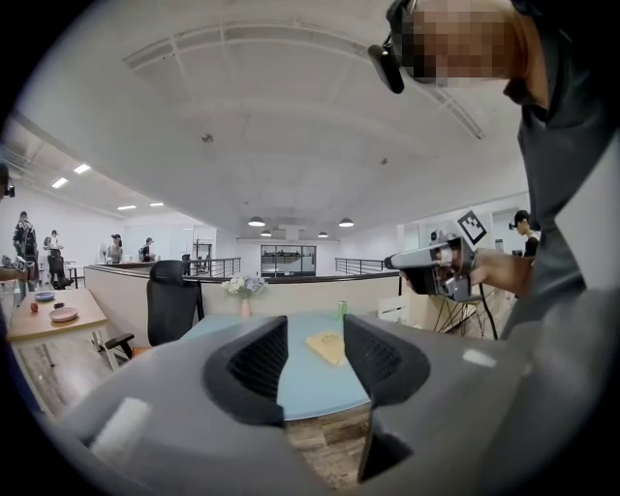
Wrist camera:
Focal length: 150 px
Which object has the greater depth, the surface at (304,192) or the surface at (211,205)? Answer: The surface at (304,192) is deeper.
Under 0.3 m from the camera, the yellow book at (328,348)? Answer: Nope
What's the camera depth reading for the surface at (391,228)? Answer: 4.73 m from the camera.
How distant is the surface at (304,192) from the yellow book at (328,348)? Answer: Estimated: 4.61 m.
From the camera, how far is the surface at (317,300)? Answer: It's roughly 1.13 m from the lens.
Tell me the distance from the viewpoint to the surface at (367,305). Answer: 1.24 m.
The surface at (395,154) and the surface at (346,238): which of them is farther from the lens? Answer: The surface at (346,238) is deeper.
